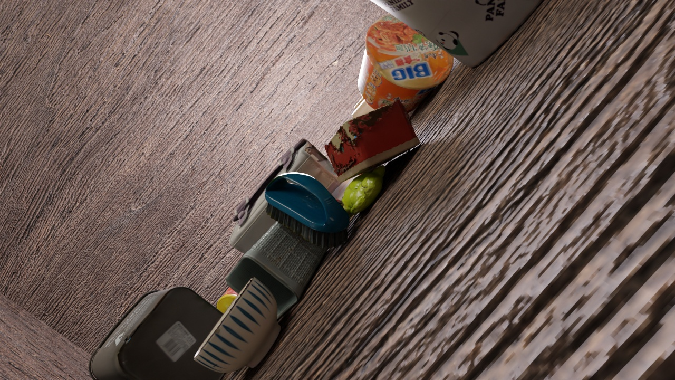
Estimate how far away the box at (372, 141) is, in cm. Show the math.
Opposite edges: (329, 158), (410, 122)
Real span ≈ 12.0 cm
Span in the image = √((410 - 329)² + (158 - 122)²) = 89 px
Focal length ≈ 480 px
Depth = focal length × real span / span in the image = 480 × 12.0 / 89 = 64.7 cm
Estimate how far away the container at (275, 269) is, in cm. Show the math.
Opposite edges: (278, 222), (236, 291)
Real span ≈ 11.0 cm
Span in the image = √((278 - 236)² + (291 - 222)²) = 81 px
Depth = focal length × real span / span in the image = 480 × 11.0 / 81 = 65.2 cm
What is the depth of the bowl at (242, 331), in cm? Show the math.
Opposite edges: (266, 287), (208, 368)
Real span ≈ 12.0 cm
Span in the image = √((266 - 208)² + (368 - 287)²) = 100 px
Depth = focal length × real span / span in the image = 480 × 12.0 / 100 = 57.6 cm
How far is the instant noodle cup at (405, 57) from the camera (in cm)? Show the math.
Opposite edges: (368, 28), (443, 81)
Real span ≈ 15.7 cm
Span in the image = √((443 - 368)² + (81 - 28)²) = 92 px
Depth = focal length × real span / span in the image = 480 × 15.7 / 92 = 81.9 cm
